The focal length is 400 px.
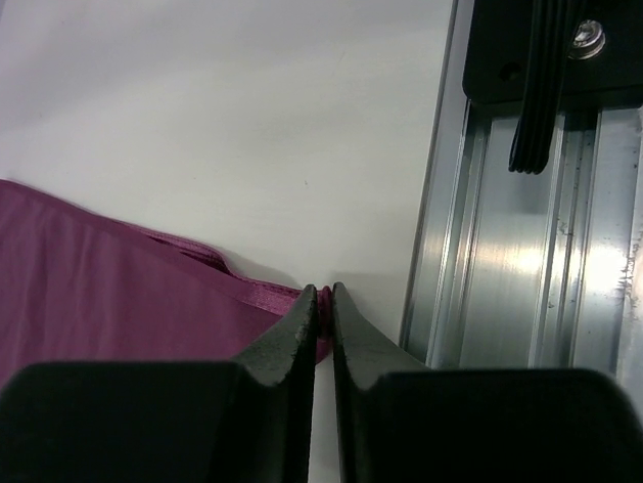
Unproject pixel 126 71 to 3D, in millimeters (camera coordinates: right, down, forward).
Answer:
(-152, -133, 311)

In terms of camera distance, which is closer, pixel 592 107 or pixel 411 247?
pixel 592 107

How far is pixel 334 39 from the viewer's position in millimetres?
188

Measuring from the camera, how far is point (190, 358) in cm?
19.8

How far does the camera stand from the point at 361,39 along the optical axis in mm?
178

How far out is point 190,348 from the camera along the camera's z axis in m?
0.201

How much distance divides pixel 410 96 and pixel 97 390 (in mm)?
152

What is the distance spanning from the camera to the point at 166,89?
269 mm

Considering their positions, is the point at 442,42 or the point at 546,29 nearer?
the point at 546,29

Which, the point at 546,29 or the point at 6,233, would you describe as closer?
the point at 546,29

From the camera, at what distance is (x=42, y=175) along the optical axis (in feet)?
1.219

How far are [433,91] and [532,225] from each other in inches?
2.54

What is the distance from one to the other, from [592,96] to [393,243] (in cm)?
7.5

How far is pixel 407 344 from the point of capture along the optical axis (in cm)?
13.7

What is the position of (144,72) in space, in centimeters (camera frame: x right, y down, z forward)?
(-13.0, -12.4, 29.3)

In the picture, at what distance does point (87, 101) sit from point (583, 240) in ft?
1.248

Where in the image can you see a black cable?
(536, 87)

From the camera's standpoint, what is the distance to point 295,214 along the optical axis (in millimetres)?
179
